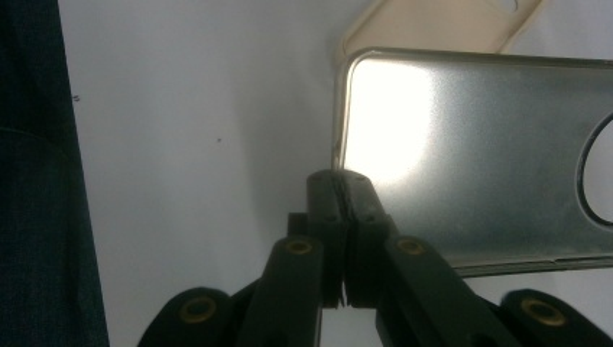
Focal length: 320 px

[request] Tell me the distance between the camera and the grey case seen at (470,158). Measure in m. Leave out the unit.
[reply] 0.103
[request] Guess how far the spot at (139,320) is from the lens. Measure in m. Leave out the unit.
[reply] 0.146
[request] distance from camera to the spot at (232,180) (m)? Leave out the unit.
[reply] 0.162
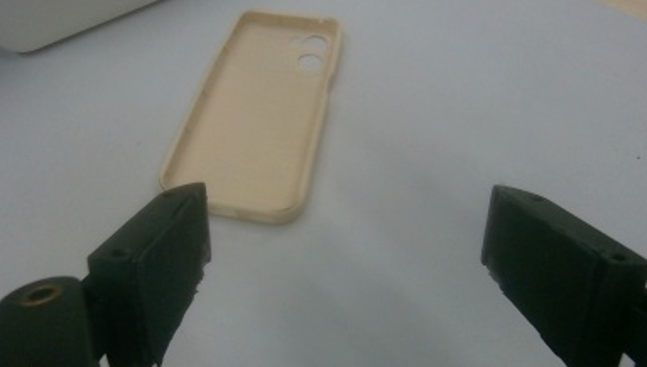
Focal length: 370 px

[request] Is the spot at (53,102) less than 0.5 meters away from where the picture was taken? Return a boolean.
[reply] True
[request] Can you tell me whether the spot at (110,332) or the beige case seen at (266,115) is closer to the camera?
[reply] spot at (110,332)
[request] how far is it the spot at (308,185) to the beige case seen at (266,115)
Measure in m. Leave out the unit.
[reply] 0.059
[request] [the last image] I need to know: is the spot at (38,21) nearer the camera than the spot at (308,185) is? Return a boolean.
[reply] False
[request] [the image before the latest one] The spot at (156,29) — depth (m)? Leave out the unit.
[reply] 0.164
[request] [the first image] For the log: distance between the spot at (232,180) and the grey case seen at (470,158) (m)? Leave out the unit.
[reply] 0.110
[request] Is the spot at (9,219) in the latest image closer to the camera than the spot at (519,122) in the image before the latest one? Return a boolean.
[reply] False
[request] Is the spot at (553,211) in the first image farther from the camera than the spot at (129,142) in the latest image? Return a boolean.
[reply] False
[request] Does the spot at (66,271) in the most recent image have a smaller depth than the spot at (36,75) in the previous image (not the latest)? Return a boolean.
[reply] False
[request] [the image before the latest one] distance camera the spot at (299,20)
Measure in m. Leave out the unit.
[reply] 0.181
